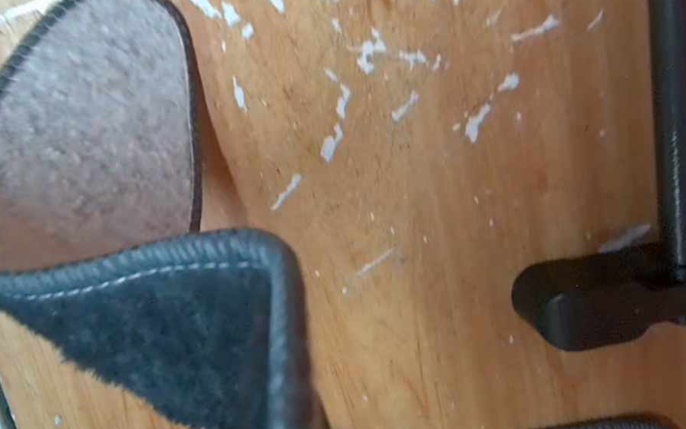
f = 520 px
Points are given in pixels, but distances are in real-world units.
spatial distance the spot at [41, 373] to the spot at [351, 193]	6.4 inches
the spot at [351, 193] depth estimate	9.2 inches
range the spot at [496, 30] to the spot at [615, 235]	4.2 inches
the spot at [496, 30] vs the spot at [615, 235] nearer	The spot at [496, 30]
